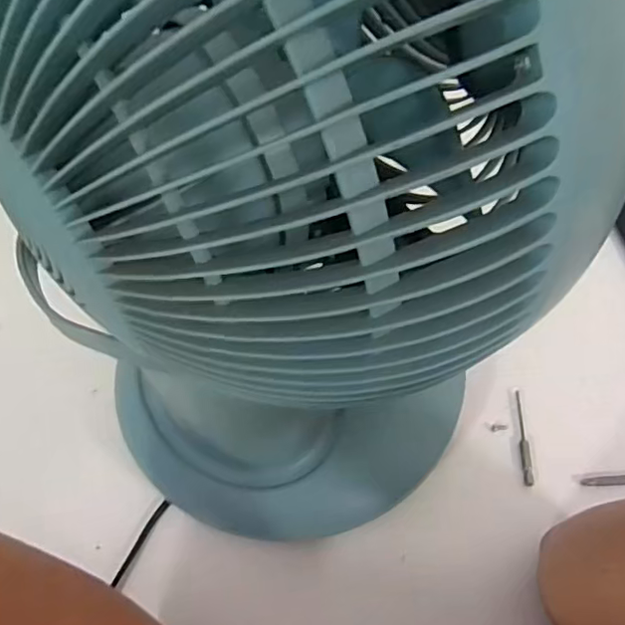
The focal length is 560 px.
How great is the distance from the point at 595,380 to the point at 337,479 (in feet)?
0.739

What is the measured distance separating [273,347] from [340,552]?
253mm

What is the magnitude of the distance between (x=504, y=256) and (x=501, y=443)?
0.266 metres

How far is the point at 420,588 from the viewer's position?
1.211 feet

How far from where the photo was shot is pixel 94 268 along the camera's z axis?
0.181 metres

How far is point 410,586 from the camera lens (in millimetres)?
370

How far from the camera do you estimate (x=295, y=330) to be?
7.16 inches

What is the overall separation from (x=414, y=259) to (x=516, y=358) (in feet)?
1.001

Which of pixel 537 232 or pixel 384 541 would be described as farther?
pixel 384 541

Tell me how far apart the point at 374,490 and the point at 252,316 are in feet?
0.701

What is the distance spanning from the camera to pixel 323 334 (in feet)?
0.594

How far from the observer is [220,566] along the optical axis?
1.186 feet

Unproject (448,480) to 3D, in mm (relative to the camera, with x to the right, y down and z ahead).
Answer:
(100, 123, 393)

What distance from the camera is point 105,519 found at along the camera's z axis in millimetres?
397

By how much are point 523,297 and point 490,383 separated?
10.22 inches

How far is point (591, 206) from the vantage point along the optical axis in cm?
20.4

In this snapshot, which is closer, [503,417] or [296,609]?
[296,609]

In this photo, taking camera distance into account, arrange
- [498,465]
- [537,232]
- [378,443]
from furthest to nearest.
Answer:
[498,465]
[378,443]
[537,232]

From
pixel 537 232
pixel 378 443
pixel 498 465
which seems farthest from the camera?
pixel 498 465

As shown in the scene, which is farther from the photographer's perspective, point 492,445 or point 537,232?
point 492,445

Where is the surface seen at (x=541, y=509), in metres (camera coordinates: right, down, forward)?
(0.162, 0.139, 0.371)

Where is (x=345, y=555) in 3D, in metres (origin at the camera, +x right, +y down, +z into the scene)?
(0.024, 0.172, 0.381)

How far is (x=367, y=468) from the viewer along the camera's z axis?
35.0 centimetres
